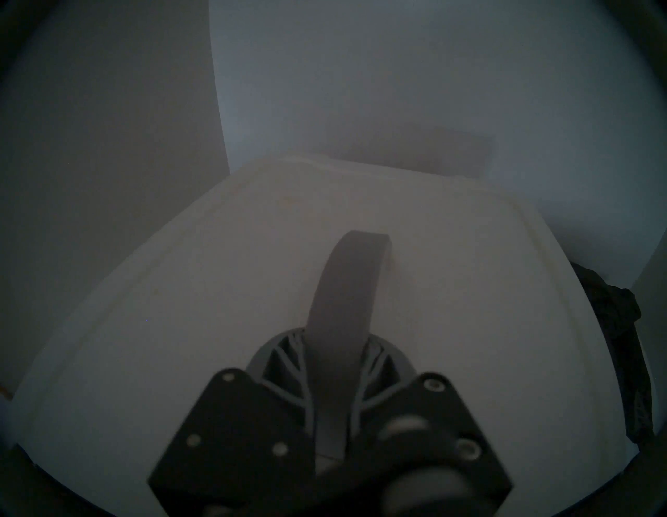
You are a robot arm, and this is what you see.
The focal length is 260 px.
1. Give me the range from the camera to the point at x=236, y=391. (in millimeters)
~73 millimeters
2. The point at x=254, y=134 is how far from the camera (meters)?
~0.459 meters
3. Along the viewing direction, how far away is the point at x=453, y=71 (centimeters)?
~32.5 centimeters
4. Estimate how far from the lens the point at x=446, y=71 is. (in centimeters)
~32.8 centimeters
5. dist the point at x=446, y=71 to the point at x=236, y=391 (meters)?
~0.448 meters
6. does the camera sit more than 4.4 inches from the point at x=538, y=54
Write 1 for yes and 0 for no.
1
